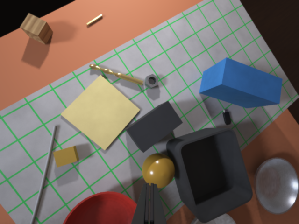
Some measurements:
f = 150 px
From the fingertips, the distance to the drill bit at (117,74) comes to twenty-four centimetres.
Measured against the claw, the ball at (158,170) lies right.
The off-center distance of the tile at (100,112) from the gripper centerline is ten centimetres left.
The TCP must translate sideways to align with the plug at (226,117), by seventeen centimetres right.
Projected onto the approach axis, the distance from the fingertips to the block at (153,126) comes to fifteen centimetres.
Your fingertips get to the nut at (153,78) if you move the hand zero centimetres right, eight centimetres up and twenty-three centimetres forward.
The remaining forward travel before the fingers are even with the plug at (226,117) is twenty-five centimetres.
